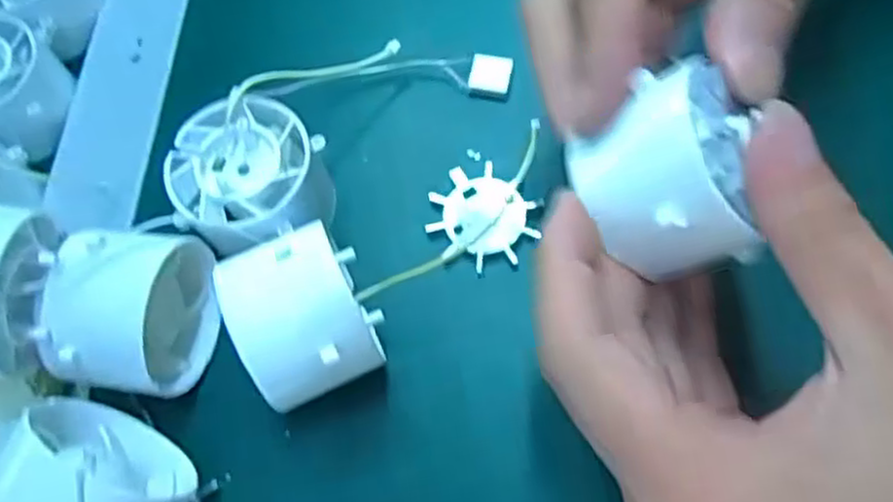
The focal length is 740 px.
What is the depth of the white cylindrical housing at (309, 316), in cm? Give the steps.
Edges: (268, 241), (336, 388)
Real size ~ 5.1 cm
Apparent size = sqrt((336 - 268)**2 + (388 - 241)**2) = 162 px
Distance from the camera = focal length * real size / apparent size = 740 * 5.1 / 162 = 23.3 cm
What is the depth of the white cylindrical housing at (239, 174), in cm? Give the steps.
Edges: (165, 191), (325, 142)
Real size ~ 5.9 cm
Apparent size = sqrt((325 - 165)**2 + (191 - 142)**2) = 167 px
Distance from the camera = focal length * real size / apparent size = 740 * 5.9 / 167 = 26.1 cm
